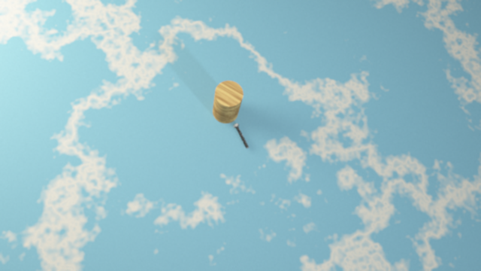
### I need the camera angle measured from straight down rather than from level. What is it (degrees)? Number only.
21

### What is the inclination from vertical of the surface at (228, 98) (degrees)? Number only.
90

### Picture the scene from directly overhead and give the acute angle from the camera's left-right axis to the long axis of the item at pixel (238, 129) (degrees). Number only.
63

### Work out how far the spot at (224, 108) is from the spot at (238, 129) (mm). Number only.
47

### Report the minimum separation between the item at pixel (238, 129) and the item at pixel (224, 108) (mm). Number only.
5

